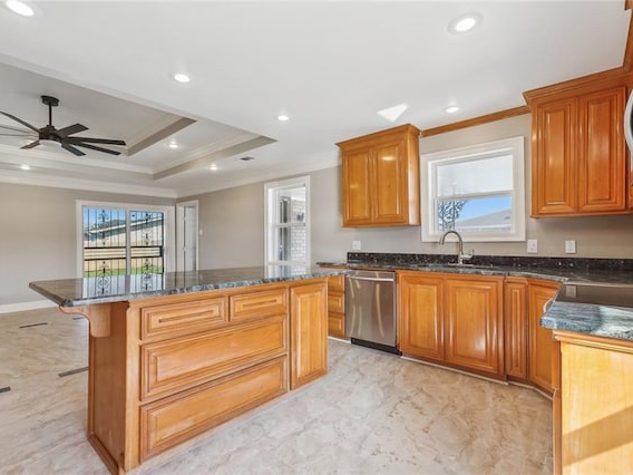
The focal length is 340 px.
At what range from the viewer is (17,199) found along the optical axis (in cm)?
571

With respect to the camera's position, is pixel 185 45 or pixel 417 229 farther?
pixel 417 229

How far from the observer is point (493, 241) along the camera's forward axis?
3.32 m

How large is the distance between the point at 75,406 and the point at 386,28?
3.24m

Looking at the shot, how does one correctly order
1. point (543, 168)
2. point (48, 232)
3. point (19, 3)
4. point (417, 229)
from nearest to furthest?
point (19, 3)
point (543, 168)
point (417, 229)
point (48, 232)

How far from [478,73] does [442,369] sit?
8.13ft

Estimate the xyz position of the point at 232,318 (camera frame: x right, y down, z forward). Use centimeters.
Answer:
(-53, 51, 209)

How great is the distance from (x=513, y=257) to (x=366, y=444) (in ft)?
7.41

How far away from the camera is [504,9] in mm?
1778

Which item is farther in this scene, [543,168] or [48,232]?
[48,232]

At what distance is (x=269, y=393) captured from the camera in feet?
7.64

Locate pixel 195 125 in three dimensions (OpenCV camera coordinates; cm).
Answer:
(-144, -133, 398)

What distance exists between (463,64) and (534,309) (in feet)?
6.20

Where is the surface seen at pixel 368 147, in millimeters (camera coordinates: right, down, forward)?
(596, -1035, 3870)

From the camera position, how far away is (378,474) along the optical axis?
1.68 m

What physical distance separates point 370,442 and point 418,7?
242 centimetres

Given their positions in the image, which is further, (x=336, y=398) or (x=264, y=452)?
(x=336, y=398)

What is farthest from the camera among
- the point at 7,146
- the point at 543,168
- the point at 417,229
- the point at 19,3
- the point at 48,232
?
the point at 48,232

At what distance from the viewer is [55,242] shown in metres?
6.08

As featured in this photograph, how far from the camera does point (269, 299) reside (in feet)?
7.62

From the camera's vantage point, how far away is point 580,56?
7.31 feet

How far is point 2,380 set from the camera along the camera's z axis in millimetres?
2790

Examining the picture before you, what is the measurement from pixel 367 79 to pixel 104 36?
174 centimetres
